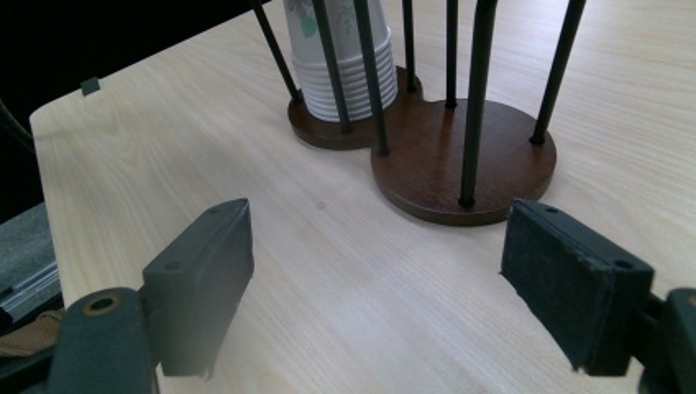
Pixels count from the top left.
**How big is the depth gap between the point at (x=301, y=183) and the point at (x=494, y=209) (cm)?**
5.8

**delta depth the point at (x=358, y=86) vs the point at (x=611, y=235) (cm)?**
6.6

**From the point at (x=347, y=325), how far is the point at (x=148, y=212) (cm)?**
17.0

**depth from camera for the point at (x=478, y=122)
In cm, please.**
14.4

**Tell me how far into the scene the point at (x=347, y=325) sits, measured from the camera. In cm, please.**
16.5

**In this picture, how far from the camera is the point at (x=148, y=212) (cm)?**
24.9

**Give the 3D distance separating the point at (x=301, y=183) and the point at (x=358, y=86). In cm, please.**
7.5

